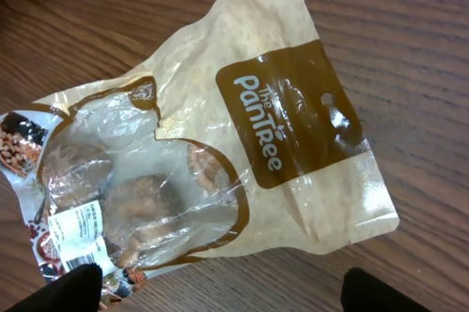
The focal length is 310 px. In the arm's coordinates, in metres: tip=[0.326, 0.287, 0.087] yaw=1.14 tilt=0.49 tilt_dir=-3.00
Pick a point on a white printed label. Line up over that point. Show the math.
White printed label: at (79, 231)
Where the gripper would land: (262, 230)
Gap right in the picture ≈ -0.112 m
Gap up in the picture ≈ -0.006 m
Picture right, in the arm's axes = (cos(yaw), sin(yaw)) = (cos(1.14), sin(1.14)) = (0.418, 0.909)
Picture up, in the arm's axes = (-sin(yaw), cos(yaw)) = (-0.909, 0.418)
Move = gap right × picture right + gap up × picture up = -0.112 × (0.418, 0.909) + (-0.006) × (-0.909, 0.418) = (-0.041, -0.104) m
New position = tip + move = (0.326, 0.287) + (-0.041, -0.104) = (0.285, 0.183) m
Length of the move = √((-0.041)² + (-0.104)²) = 0.112 m
Lined up before the move (within 0.02 m)? 0.112 ≥ 0.02, so no
